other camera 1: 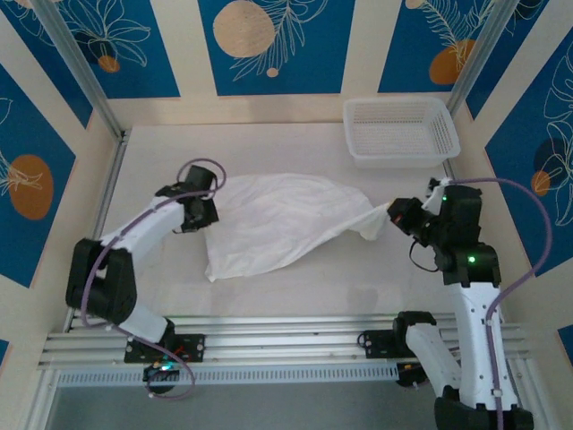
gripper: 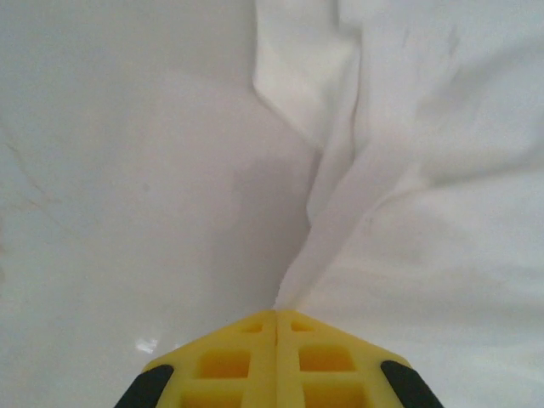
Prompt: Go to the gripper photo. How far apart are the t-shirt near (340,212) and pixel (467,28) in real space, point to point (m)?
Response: ~0.109 meters.

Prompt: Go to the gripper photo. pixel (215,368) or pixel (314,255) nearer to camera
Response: Pixel (215,368).

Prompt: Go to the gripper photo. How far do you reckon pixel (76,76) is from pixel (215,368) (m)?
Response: ~0.152 meters.

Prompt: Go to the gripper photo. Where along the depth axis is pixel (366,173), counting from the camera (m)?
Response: ~0.158 meters.

